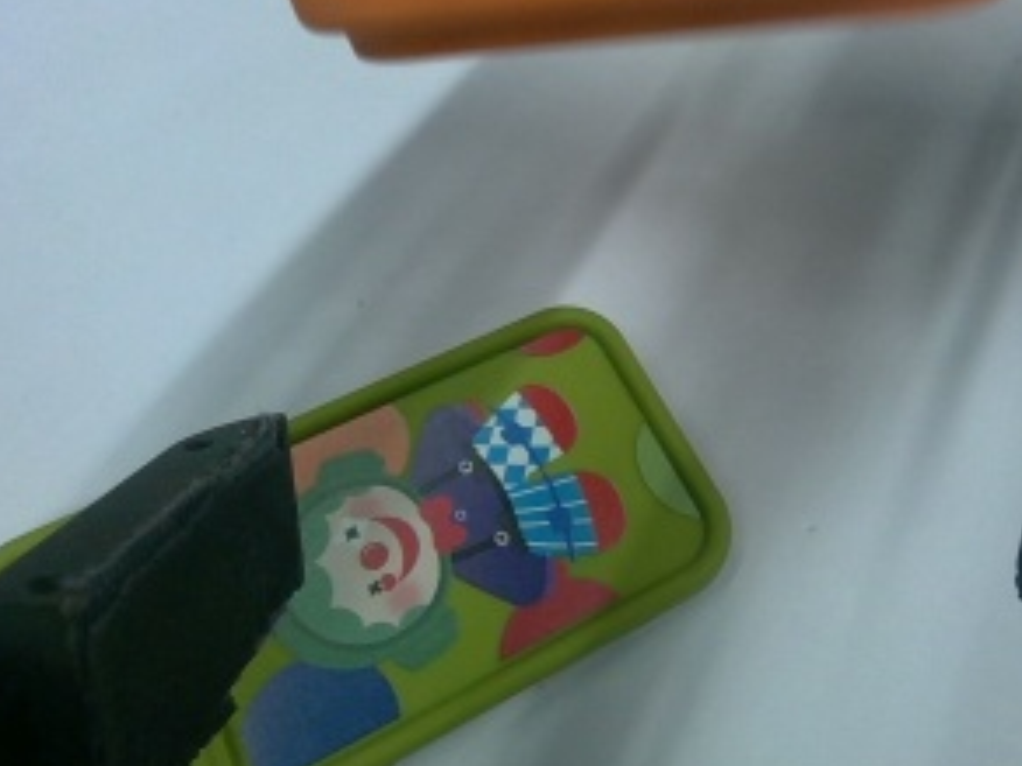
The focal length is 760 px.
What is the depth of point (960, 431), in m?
0.198
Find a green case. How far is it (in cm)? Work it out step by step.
Pixel: (463, 536)
Endpoints: (307, 415), (479, 711)
Size in the image = √((479 - 307)² + (711 - 415)²) = 342 px
Real size ≈ 7.4 cm
Distance from the camera = focal length · real size / size in the image = 760 · 7.4 / 342 = 16.4 cm
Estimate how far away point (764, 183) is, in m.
0.225
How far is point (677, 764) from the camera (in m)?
0.159
